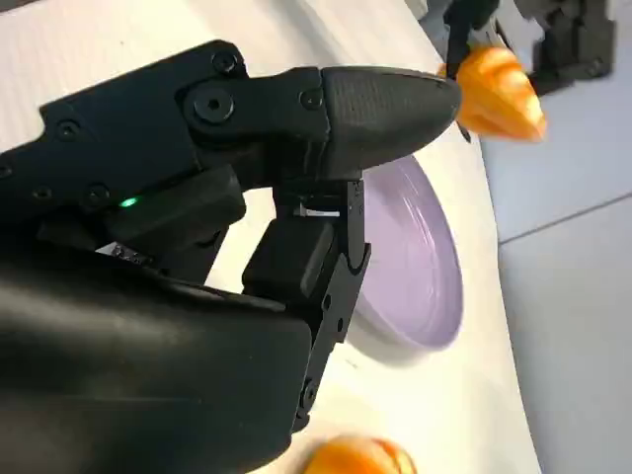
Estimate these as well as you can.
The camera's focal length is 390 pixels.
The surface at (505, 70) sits 22.8 cm from the camera.
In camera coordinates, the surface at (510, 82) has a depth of 22.6 cm.
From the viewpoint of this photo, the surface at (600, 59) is 23.9 cm away.
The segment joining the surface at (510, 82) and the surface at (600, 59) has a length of 6.8 cm.
